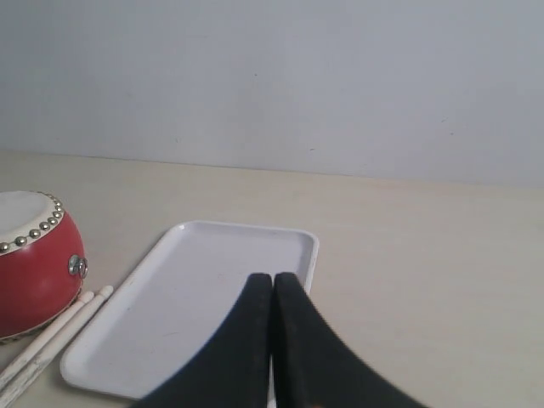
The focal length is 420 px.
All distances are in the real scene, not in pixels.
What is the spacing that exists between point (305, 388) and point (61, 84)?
806 mm

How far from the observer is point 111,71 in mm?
709

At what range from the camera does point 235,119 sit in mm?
696

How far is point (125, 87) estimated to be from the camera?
2.354 feet

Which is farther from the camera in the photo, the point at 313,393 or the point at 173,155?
the point at 173,155

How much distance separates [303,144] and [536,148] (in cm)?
33.7

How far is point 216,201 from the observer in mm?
631

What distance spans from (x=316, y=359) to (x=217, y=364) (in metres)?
0.02

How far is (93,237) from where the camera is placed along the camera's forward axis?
1.810ft

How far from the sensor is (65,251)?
1.296 feet

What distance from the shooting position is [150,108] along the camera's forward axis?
72.6cm

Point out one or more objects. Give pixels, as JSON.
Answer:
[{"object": "small metal ring", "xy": [78, 265]}]

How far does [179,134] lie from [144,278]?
1.099 ft

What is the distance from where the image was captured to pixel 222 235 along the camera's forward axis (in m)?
0.54

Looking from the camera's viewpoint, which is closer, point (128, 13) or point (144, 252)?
point (144, 252)

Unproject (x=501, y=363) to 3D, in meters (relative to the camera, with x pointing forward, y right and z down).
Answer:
(0.352, 0.192, 0.146)

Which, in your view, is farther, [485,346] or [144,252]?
[144,252]

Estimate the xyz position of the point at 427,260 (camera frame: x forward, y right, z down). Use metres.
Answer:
(0.482, 0.179, 0.083)
